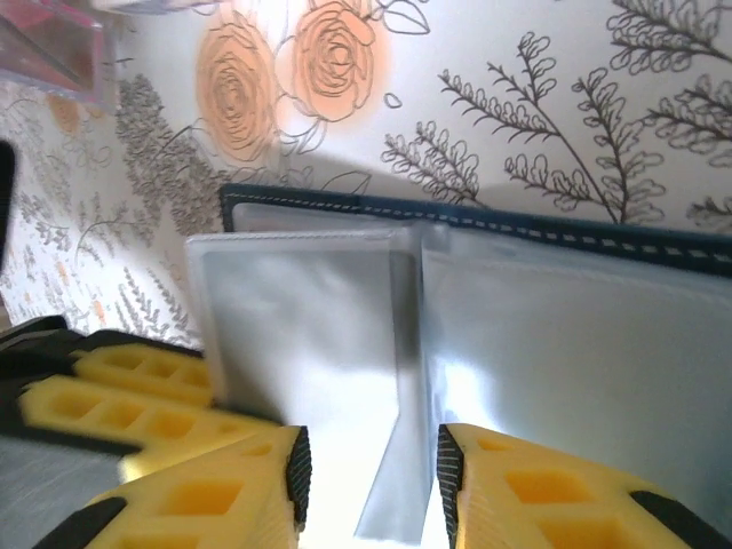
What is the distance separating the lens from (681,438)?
75 millimetres

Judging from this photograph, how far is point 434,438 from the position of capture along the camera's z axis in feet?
0.376

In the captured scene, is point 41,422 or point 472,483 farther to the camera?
point 41,422

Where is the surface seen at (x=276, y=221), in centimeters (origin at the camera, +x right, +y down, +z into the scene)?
(-2.8, -1.6, 13.3)

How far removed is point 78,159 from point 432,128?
8.44 inches

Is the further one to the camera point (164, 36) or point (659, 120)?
point (164, 36)

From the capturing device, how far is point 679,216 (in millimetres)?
71

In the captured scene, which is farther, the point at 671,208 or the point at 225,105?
the point at 225,105

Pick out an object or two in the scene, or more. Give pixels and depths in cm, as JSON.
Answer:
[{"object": "tablecloth", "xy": [550, 103], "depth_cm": 7.8}]

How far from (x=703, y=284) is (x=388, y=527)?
100mm

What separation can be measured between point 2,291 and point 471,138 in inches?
23.05

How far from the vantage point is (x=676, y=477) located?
7.7cm

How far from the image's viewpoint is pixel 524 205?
0.086m

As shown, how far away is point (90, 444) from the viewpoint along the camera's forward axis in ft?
0.312

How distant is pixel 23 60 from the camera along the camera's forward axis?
16.3 centimetres

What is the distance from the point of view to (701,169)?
0.220 ft

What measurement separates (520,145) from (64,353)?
0.428 ft

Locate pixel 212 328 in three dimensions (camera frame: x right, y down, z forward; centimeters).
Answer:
(-4.1, 1.4, 11.5)
